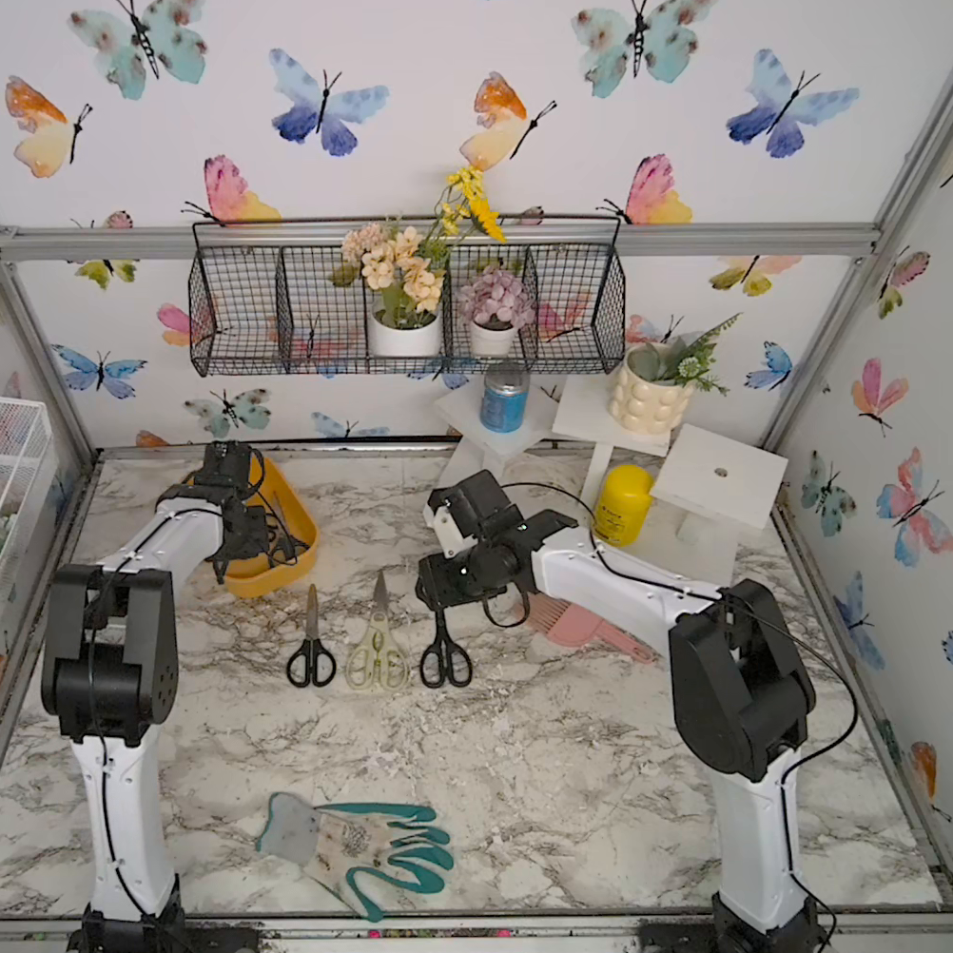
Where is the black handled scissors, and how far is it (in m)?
(314, 661), 0.983 m
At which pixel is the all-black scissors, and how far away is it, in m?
(441, 662), 0.983 m
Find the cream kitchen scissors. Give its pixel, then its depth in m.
(379, 656), 0.983 m
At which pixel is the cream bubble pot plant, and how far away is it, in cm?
(650, 398), 89.1 cm
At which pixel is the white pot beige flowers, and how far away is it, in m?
(406, 269), 0.821 m
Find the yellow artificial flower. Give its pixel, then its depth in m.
(472, 183), 0.835 m
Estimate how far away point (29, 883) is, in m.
0.818
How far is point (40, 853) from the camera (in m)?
0.832
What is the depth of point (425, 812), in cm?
85.6
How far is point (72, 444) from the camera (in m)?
1.220
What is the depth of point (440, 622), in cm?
102.4
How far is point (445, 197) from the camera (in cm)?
84.3
